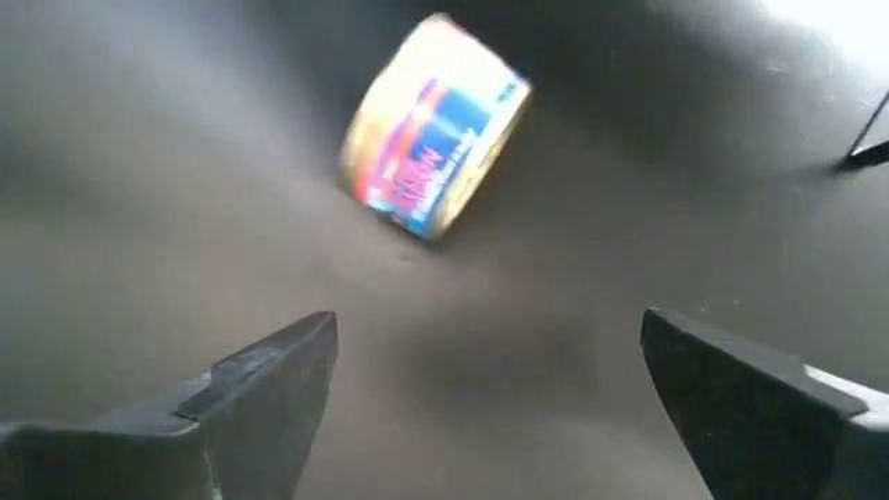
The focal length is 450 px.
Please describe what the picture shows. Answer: The picture shows a slightly blurred view of a short can with a multicoloured label resting on a dark surface, with two dark gripper fingers in the foreground.
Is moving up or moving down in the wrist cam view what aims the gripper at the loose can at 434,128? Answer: Looks like up.
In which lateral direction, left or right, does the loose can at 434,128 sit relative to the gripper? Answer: It's left for the loose can at 434,128.
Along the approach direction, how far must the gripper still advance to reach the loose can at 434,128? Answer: Estimated 8 centimetres.
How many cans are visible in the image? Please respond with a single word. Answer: One
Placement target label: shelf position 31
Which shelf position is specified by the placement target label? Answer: The label specifies shelf position 31.
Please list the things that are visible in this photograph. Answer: A small can with a colourful label, two dark gripper fingers, a dark surface and part of a thin black object at the right edge are visible.
